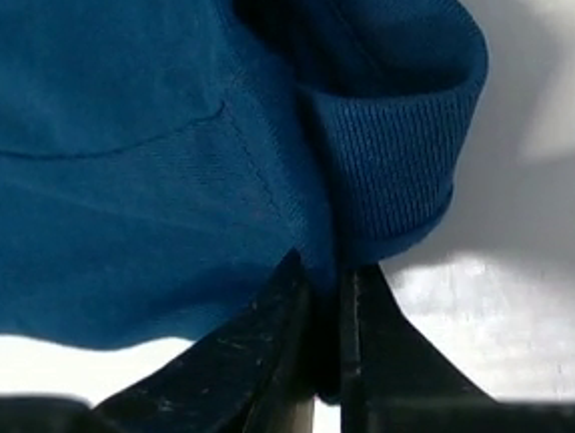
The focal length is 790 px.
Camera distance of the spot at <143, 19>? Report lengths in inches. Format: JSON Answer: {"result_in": 6}
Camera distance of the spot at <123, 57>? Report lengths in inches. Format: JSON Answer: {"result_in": 7}
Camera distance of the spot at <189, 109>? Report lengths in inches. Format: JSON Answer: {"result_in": 6}
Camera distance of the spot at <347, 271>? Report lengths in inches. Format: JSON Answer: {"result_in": 5}
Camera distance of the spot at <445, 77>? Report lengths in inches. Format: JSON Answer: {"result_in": 6}
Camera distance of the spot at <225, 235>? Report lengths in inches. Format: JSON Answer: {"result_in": 7}
